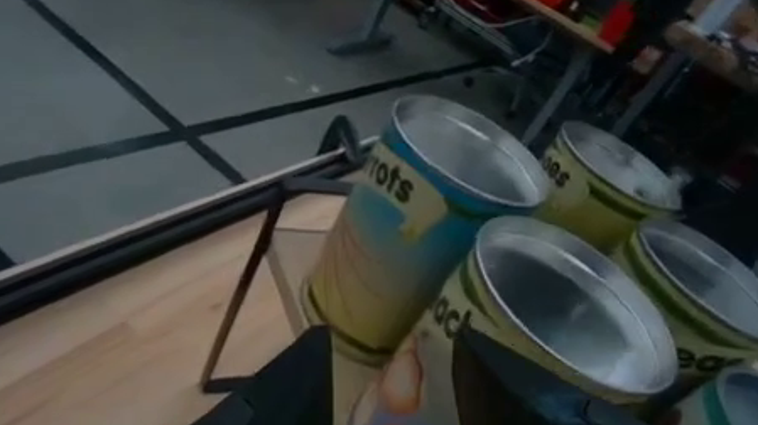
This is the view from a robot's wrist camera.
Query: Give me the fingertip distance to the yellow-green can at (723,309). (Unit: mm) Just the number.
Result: 153
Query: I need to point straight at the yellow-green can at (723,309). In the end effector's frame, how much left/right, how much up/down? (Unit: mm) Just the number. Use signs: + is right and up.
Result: 125, -28
